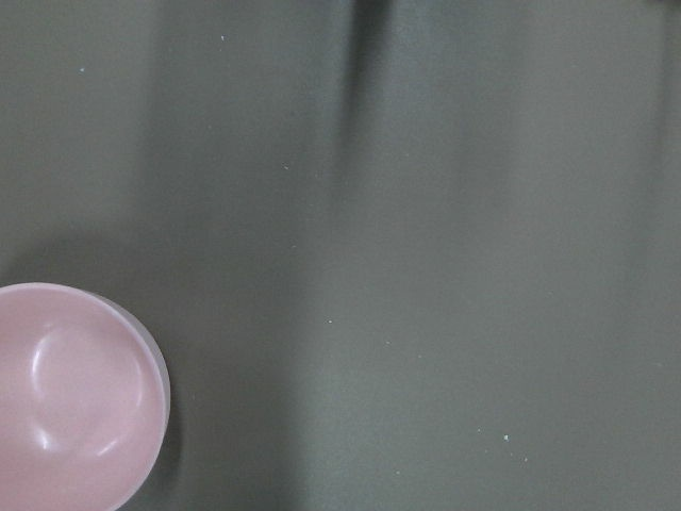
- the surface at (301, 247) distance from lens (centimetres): 31
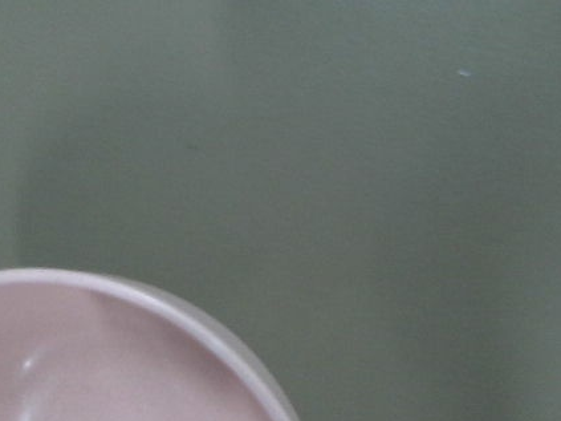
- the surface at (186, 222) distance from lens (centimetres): 27
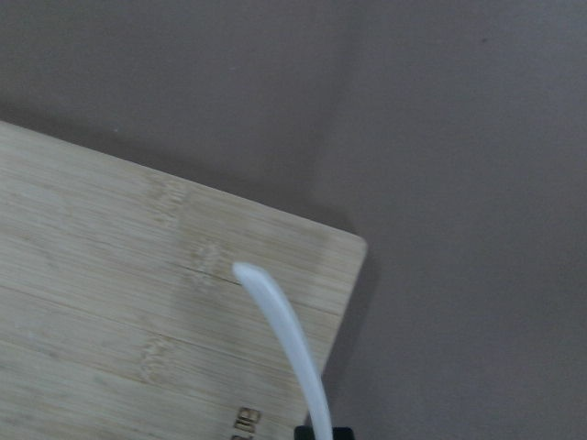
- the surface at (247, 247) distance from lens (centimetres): 18
